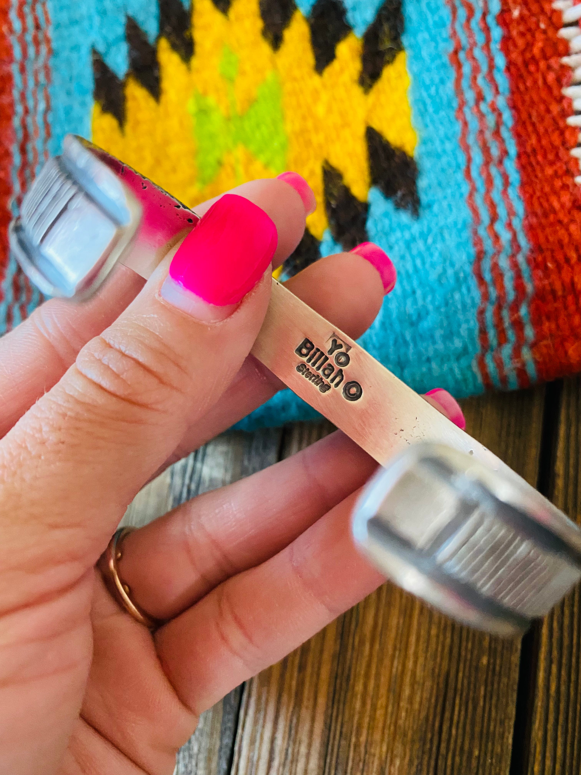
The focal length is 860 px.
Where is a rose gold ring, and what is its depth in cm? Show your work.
Location: (118, 584)
Edge pixels: (109, 541), (148, 628)
Size in pixels = √((148 - 109)² + (628 - 541)²) = 95 px
Real size ≈ 1.8 cm
Distance from the camera = focal length × real size / size in pixels = 860 × 1.8 / 95 = 16.3 cm
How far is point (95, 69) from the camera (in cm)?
19.4
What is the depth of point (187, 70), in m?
0.192
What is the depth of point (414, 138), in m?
0.179
